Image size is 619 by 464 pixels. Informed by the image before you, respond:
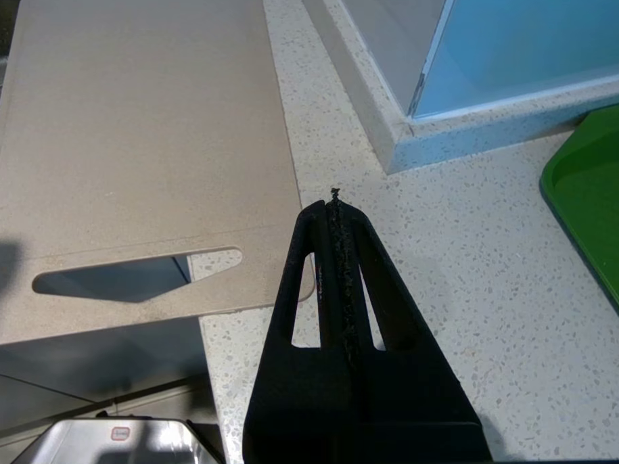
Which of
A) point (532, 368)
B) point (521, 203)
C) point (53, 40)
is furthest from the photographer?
point (53, 40)

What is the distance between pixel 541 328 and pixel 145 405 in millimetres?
940

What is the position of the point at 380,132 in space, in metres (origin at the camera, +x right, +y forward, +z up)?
(0.057, 0.355, 0.081)

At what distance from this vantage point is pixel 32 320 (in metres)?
0.301

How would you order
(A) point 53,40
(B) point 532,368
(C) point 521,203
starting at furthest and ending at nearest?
(A) point 53,40, (C) point 521,203, (B) point 532,368

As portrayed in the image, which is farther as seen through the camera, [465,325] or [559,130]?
[559,130]

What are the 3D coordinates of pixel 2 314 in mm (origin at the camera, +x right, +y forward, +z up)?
(-221, 302, -60)

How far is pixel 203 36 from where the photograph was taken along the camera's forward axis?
43.9 centimetres

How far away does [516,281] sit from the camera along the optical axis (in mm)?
328

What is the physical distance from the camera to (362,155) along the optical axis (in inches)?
14.86

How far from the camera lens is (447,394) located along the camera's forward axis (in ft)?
0.247

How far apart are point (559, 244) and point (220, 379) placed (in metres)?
0.275

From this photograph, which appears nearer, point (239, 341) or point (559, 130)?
point (239, 341)

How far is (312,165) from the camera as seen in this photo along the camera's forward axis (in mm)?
372

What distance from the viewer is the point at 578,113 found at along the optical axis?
14.87 inches

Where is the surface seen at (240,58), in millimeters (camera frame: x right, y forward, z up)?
(-68, 425, 171)

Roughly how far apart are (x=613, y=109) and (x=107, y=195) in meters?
0.429

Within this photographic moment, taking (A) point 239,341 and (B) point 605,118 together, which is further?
(B) point 605,118

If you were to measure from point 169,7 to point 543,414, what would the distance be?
50.1 cm

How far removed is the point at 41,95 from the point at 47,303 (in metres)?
0.214

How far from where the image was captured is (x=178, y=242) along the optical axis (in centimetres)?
33.1

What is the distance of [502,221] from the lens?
35.3 cm

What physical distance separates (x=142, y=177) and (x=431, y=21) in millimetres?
246
